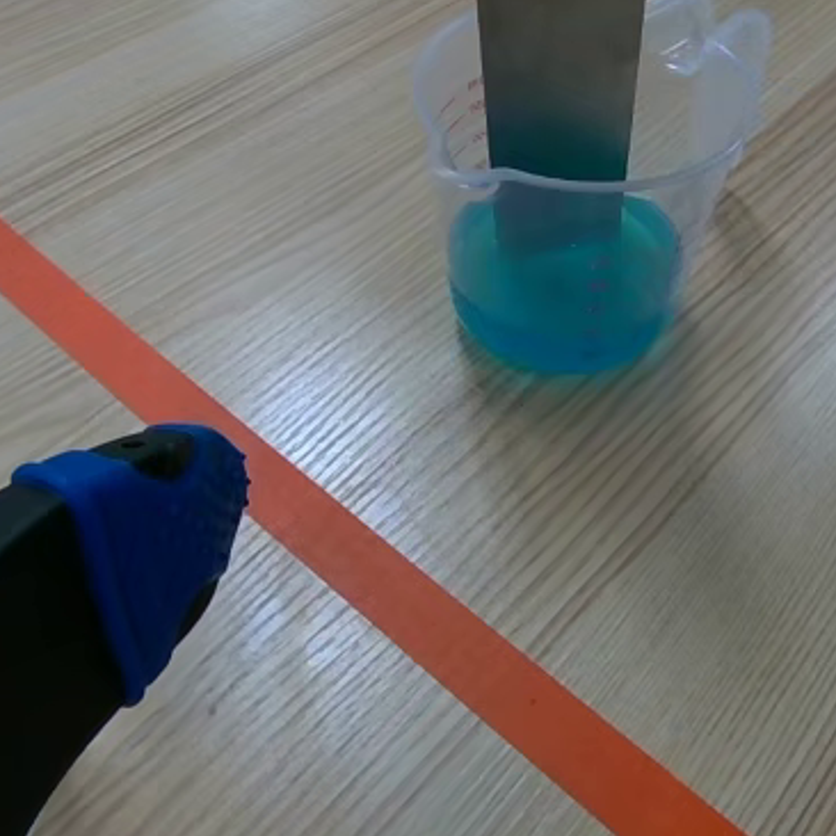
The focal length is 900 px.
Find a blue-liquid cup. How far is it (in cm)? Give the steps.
Location: (565, 270)
Opposite edges: (440, 206), (730, 167)
Size in pixels = sqrt((730 - 440)**2 + (206 - 167)**2) = 293 px
Physical size ~ 8.0 cm
Distance from the camera = focal length * physical size / size in pixels = 900 * 8.0 / 293 = 24.6 cm
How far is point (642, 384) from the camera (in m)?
0.291
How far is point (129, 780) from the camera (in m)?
0.214
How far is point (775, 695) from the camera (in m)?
0.231
